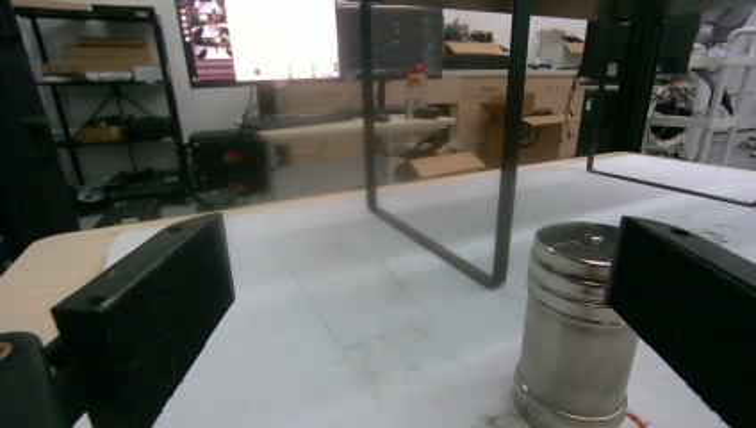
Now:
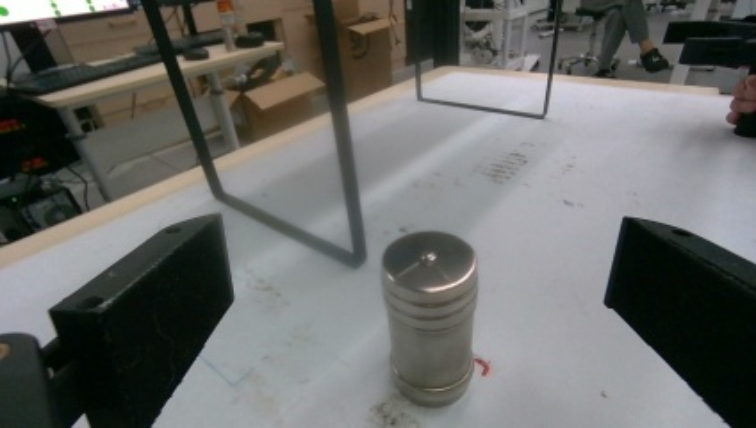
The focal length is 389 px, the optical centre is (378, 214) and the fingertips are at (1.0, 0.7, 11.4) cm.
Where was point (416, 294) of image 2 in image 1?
[574, 265]
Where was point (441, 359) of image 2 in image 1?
[586, 368]
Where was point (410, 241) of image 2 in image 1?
[573, 225]
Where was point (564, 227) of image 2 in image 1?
out of view
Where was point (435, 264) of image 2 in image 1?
[601, 245]
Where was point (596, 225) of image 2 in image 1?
out of view
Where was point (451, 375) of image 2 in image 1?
[596, 401]
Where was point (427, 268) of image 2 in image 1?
[590, 246]
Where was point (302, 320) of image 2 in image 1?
[424, 316]
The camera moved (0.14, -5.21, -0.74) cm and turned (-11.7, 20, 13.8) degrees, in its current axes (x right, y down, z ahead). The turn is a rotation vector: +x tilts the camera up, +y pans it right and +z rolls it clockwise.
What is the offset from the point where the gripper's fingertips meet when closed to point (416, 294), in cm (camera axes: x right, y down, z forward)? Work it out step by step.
Match in image 1: (574, 265)
Lens distortion: small
Without the rotation = (574, 265) rotated by (11.7, -20, -13.8) degrees = (422, 156)
Parallax in y = 156 − 294 = -138 px
Pixels from centre = 156 − 214 = -58 px
Depth = (focal length × move down − pixels from centre × move ahead) ÷ parallax = (389 × (-5.21) − (-58) × (-0.74)) ÷ (-138) = (-2026.69 − 42.92) ÷ (-138) = -2069.61 ÷ (-138) = 15.0 cm
Right of the camera = (x − centre x) × depth ÷ focal length = (416 − 378) × 15.0 ÷ 389 = 1.5 cm
Down from the camera = (y − centre y) × depth ÷ focal length = (294 − 214) × 15.0 ÷ 389 = 3.1 cm
From the fingertips = (right, down, depth) − fingertips = (1.5, 3.1, 15.0) − (1.0, 0.7, 11.4) = (0.5, 2.4, 3.6) cm
Between the fingers? no
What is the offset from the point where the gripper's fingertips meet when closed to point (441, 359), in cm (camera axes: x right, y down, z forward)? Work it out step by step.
Match in image 1: (586, 368)
Lens distortion: small
Without the rotation = (586, 368) rotated by (11.7, -20, -13.8) degrees = (446, 240)
Parallax in y = 240 − 359 = -119 px
Pixels from centre = 240 − 214 = 26 px
Depth = (focal length × move down − pixels from centre × move ahead) ÷ parallax = (389 × (-5.21) − 26 × (-0.74)) ÷ (-119) = (-2026.69 − (-19.24)) ÷ (-119) = -2007.45 ÷ (-119) = 16.9 cm
Right of the camera = (x − centre x) × depth ÷ focal length = (441 − 378) × 16.9 ÷ 389 = 2.7 cm
Down from the camera = (y − centre y) × depth ÷ focal length = (359 − 214) × 16.9 ÷ 389 = 6.3 cm
From the fingertips = (right, down, depth) − fingertips = (2.7, 6.3, 16.9) − (1.0, 0.7, 11.4) = (1.7, 5.6, 5.5) cm
Between the fingers? no
